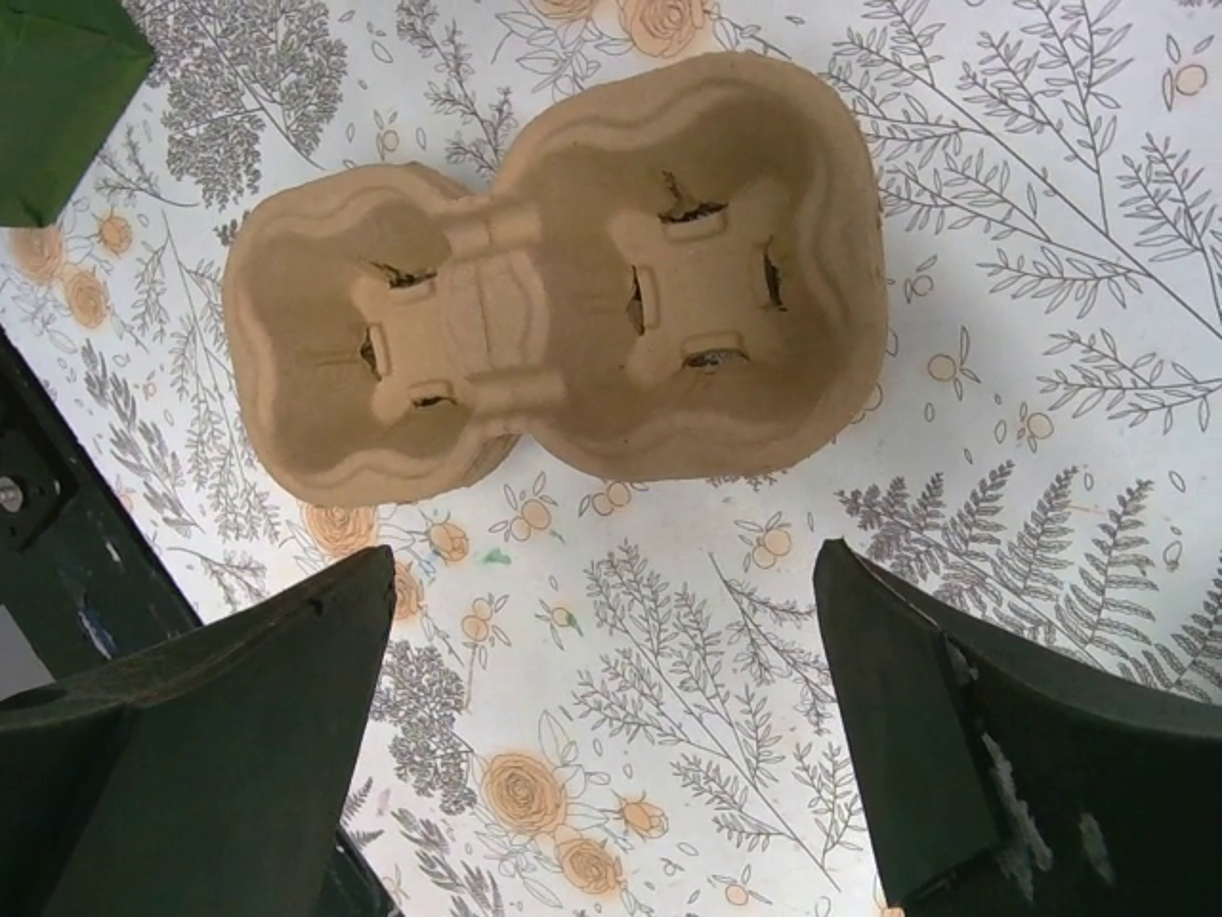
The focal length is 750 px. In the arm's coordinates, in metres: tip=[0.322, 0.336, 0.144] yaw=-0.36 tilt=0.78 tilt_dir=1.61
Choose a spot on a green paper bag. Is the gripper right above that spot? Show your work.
Green paper bag: at (73, 56)
Where the gripper would land: (736, 464)
Error right in the picture ≈ -0.264 m
Error up in the picture ≈ 0.155 m
Picture right, in the arm's axes = (cos(yaw), sin(yaw)) = (cos(-0.36), sin(-0.36)) = (0.936, -0.352)
Picture up, in the arm's axes = (-sin(yaw), cos(yaw)) = (0.352, 0.936)
Move = error right × picture right + error up × picture up = -0.264 × (0.936, -0.352) + 0.155 × (0.352, 0.936) = (-0.193, 0.238) m
New position = tip + move = (0.322, 0.336) + (-0.193, 0.238) = (0.129, 0.574) m
Length of the move = √((-0.193)² + 0.238²) = 0.306 m
Lined up (within 0.02 m)? 0.306 ≥ 0.02, so no
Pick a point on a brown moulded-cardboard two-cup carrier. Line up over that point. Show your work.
Brown moulded-cardboard two-cup carrier: at (655, 300)
Where the gripper would land: (736, 464)
Error right in the picture ≈ -0.021 m
Error up in the picture ≈ 0.056 m
Picture right, in the arm's axes = (cos(yaw), sin(yaw)) = (cos(-0.36), sin(-0.36)) = (0.936, -0.352)
Picture up, in the arm's axes = (-sin(yaw), cos(yaw)) = (0.352, 0.936)
Move = error right × picture right + error up × picture up = -0.021 × (0.936, -0.352) + 0.056 × (0.352, 0.936) = (0.000, 0.060) m
New position = tip + move = (0.322, 0.336) + (0.000, 0.060) = (0.322, 0.396) m
Length of the move = √(0.000² + 0.060²) = 0.060 m
Lined up before moving (within 0.02 m)? 0.060 ≥ 0.02, so no
